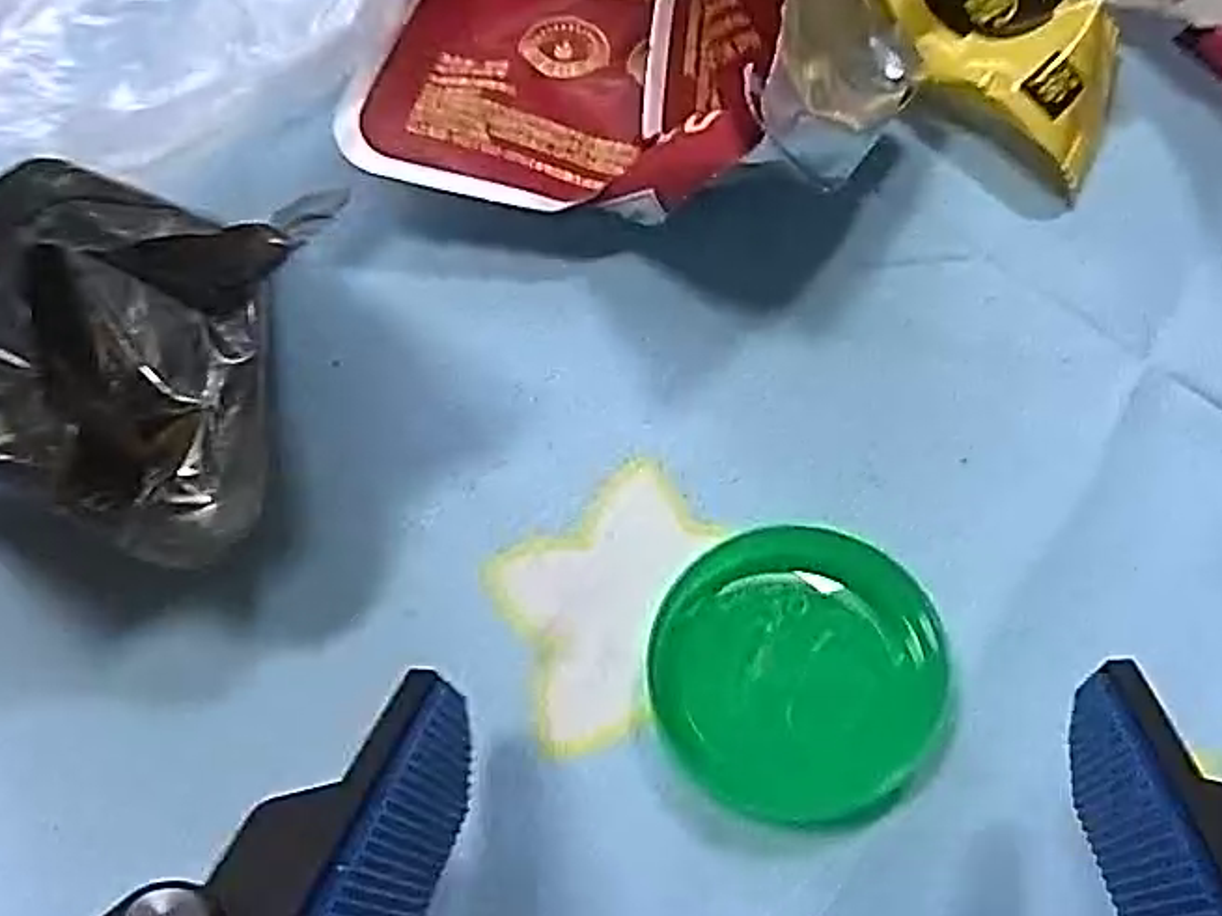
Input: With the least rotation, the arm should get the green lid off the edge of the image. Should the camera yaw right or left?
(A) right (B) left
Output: B
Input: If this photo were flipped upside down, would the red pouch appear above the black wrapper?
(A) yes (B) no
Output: B
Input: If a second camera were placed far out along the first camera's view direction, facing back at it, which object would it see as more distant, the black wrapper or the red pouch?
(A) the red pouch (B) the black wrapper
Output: B
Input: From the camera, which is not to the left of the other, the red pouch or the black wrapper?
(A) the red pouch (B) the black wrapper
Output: A
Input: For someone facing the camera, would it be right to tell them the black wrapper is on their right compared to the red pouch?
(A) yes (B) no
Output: A
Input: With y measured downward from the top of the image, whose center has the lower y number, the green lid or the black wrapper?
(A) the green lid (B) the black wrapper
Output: B
